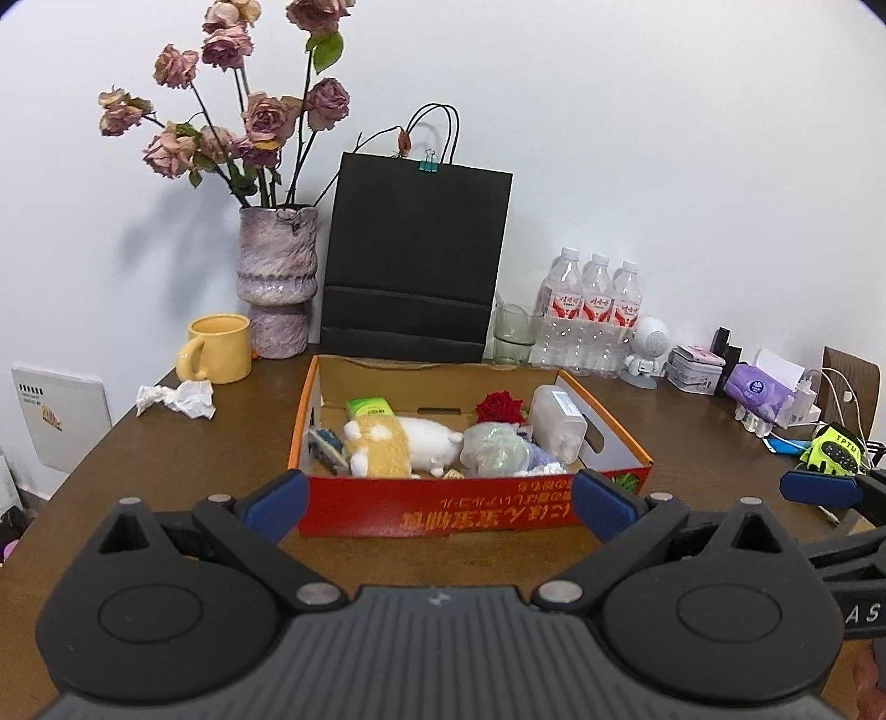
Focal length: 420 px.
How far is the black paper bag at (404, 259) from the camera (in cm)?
61.2
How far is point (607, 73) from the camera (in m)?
0.56
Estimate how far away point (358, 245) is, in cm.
56.7
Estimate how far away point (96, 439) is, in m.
0.77
